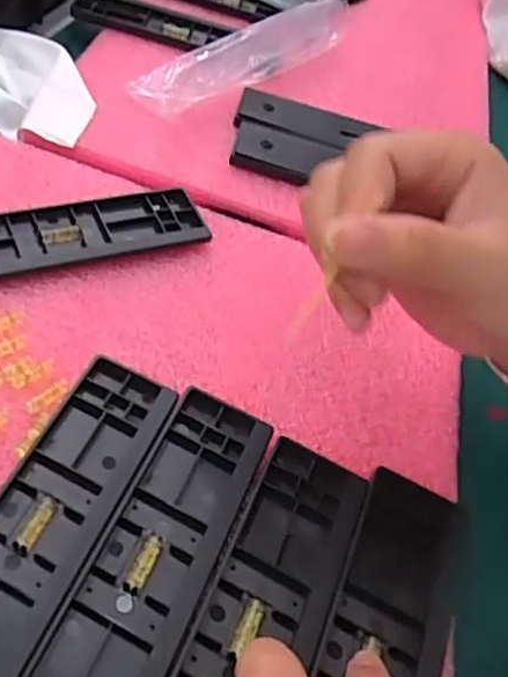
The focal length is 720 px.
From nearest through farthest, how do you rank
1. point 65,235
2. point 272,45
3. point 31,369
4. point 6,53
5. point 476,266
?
1. point 476,266
2. point 31,369
3. point 65,235
4. point 6,53
5. point 272,45

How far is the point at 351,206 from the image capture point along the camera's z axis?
25.4 centimetres

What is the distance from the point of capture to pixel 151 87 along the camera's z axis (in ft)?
1.502

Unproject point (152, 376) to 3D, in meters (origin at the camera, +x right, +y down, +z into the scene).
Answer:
(-0.049, 0.017, 0.335)

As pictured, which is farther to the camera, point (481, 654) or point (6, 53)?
point (6, 53)

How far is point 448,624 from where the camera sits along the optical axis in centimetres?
29.6

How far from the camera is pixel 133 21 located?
0.516m

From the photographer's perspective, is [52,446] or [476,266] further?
[52,446]

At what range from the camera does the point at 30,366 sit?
31.2 centimetres

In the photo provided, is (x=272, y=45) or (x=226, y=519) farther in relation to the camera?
(x=272, y=45)

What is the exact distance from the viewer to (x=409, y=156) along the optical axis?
266 mm

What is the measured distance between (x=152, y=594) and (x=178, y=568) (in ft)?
0.047

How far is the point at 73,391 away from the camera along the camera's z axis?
1.021 ft

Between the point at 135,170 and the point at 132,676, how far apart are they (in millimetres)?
275

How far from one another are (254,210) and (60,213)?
117mm

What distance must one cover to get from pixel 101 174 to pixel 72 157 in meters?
0.024

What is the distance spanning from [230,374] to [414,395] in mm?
92

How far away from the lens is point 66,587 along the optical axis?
0.265m

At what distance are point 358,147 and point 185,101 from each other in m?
0.224

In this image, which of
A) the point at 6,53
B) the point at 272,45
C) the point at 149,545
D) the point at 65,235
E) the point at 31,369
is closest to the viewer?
the point at 149,545

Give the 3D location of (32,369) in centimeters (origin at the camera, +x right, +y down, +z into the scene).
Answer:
(-9.8, 1.3, 31.1)

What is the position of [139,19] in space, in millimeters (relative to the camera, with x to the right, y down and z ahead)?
(-88, -243, 519)

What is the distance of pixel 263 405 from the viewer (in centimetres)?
34.3
